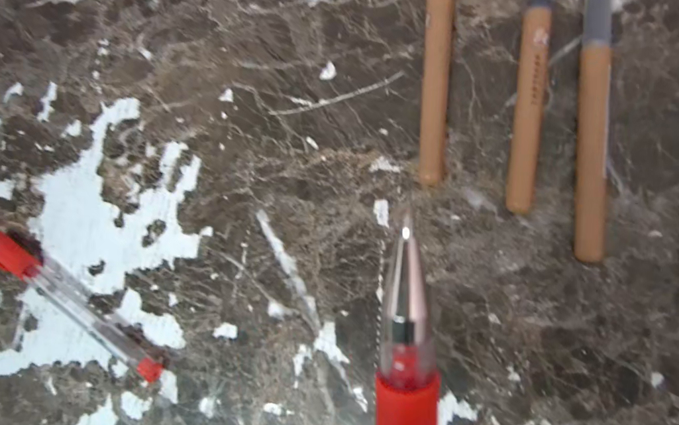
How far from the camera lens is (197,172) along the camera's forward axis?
22.6 cm

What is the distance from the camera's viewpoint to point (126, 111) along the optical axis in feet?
0.799

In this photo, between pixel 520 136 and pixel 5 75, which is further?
pixel 5 75

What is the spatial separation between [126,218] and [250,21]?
0.109 meters

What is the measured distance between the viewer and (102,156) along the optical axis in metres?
0.245

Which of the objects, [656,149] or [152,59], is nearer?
[656,149]

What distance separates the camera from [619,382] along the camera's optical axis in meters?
0.159

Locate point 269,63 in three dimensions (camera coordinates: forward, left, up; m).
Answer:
(0.222, 0.033, 0.068)

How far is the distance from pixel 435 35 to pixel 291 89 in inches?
2.84

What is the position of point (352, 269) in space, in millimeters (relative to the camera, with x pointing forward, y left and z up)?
(197, -7, -23)

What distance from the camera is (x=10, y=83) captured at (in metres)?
0.270

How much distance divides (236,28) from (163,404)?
169 millimetres

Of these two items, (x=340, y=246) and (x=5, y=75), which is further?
(x=5, y=75)

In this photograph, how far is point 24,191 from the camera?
0.841ft

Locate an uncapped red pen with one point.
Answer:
[406, 345]

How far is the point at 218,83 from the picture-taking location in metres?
0.229

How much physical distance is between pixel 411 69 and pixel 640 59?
0.097m

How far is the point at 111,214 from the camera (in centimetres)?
23.8
